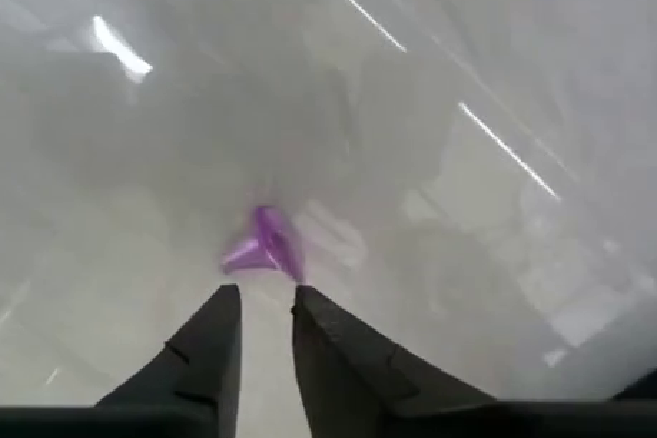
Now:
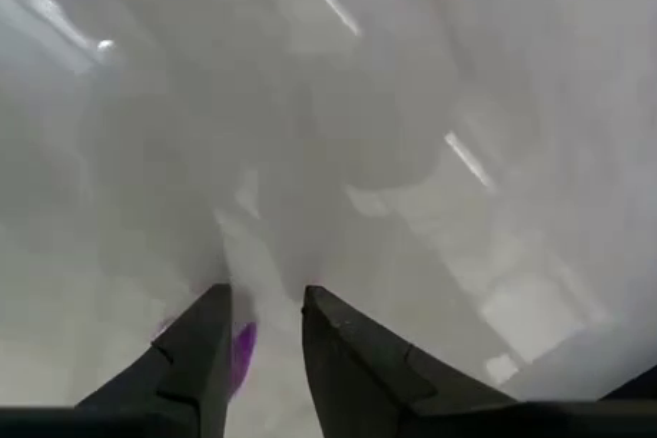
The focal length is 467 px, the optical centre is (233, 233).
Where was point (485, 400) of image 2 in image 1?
on the gripper
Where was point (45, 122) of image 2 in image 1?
[144, 132]
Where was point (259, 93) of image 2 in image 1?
[310, 99]
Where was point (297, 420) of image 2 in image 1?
hidden
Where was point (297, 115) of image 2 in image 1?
[341, 114]
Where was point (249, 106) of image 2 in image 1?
[303, 110]
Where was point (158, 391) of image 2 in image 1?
on the gripper
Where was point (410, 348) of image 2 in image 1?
on the gripper
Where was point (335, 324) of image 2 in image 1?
on the gripper
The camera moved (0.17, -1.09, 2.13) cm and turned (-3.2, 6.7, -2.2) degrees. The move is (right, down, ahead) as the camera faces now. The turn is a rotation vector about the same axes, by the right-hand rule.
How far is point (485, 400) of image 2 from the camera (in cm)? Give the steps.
Match in image 1: it moves with the camera, so can't triangulate
Depth by eye ≈ 6.0 cm
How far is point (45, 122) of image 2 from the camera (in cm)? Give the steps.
Match in image 1: (144, 132)
Lens distortion: small
Corrected for the turn = (144, 132) rotated by (3.2, -6.7, 2.2) degrees = (89, 96)
Disparity in x = 89 - 45 = 44 px
Pixels from centre = 89 - 233 = -144 px
Depth = (focal length · move right - pixels from centre · move ahead) / disparity = (467 · 0.17 - (-144) · 2.13) / 44 = (79.39 - (-306.72)) / 44 = 386.11 / 44 = 8.8 cm
